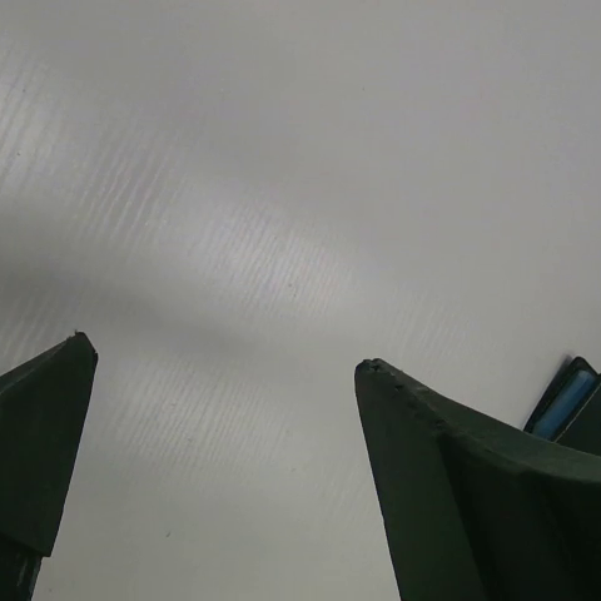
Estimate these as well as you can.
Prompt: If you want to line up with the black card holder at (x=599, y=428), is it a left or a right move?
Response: right

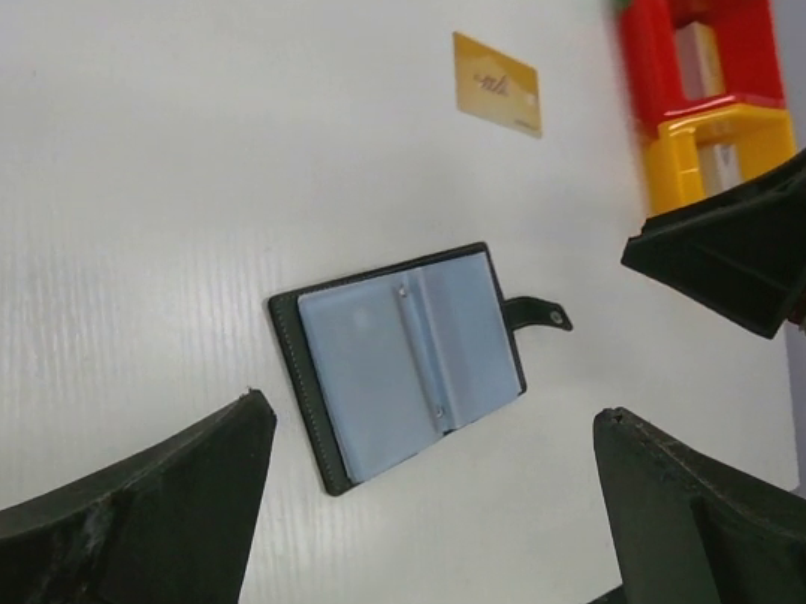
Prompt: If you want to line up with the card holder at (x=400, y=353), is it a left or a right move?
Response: left

